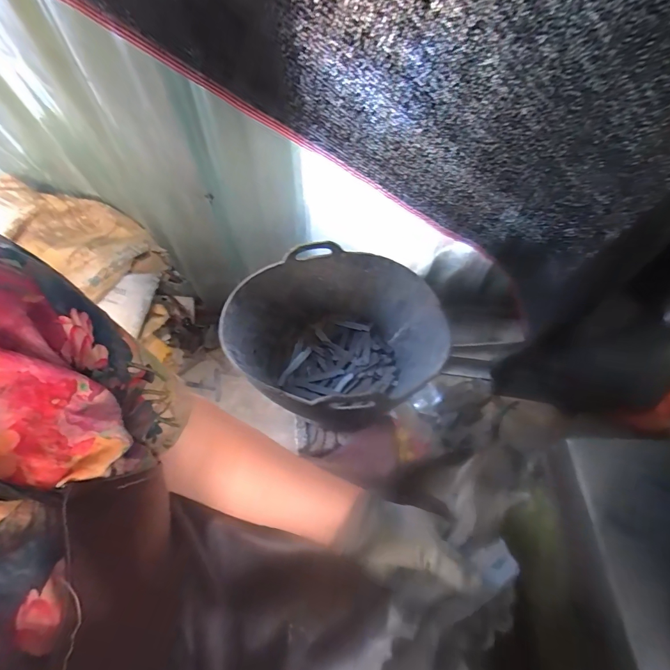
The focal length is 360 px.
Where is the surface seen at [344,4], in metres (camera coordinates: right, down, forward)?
(0.015, -0.486, 0.536)

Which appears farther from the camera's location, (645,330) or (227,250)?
(645,330)

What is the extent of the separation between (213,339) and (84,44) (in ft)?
2.742

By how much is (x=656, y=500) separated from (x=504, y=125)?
69.9 centimetres

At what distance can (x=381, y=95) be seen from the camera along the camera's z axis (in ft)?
2.100

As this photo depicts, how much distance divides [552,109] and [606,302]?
79.5 centimetres

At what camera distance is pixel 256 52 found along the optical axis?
56.2 centimetres

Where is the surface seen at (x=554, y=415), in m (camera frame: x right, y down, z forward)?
(0.733, 0.270, 1.215)

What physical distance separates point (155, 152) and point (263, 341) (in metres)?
0.506

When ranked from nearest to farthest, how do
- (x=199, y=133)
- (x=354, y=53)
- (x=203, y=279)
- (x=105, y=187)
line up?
1. (x=354, y=53)
2. (x=199, y=133)
3. (x=105, y=187)
4. (x=203, y=279)

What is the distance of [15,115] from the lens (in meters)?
0.874

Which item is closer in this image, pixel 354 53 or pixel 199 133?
pixel 354 53

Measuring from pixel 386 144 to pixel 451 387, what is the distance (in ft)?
2.795

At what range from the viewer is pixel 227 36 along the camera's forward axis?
54.4 cm

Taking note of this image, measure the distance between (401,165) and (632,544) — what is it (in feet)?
2.339

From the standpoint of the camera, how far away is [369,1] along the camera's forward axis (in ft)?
1.768

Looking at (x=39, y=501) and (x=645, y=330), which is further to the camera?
(x=645, y=330)

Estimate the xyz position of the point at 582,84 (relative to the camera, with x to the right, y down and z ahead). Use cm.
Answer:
(48.2, -49.0, 71.0)

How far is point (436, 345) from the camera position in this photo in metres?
0.713

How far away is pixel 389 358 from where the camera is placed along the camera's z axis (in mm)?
849

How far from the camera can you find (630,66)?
697mm

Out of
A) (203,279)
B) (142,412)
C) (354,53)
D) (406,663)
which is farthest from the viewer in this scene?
(203,279)

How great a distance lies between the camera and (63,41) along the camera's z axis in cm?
67.2
